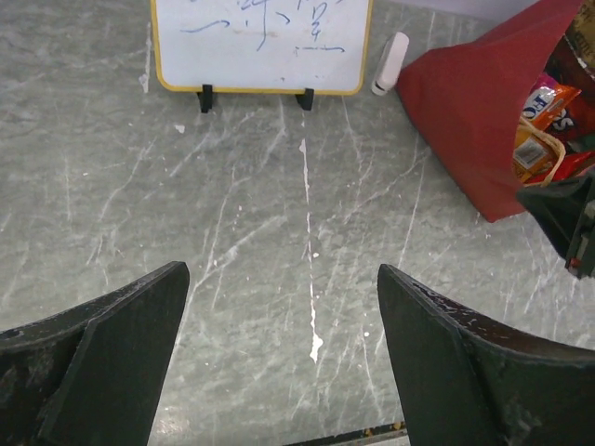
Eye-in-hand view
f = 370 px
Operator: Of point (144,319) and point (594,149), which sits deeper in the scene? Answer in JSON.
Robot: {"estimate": "point (594,149)"}
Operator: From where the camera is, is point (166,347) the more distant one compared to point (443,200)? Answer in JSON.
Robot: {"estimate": false}
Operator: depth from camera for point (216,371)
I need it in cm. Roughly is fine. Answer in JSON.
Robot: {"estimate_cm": 47}
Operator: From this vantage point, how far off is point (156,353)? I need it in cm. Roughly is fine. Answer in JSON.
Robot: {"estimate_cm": 13}
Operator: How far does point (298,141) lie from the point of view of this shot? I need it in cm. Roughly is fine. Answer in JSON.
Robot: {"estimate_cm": 55}
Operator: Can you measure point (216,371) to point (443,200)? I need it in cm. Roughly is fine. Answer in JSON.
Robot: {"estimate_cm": 45}
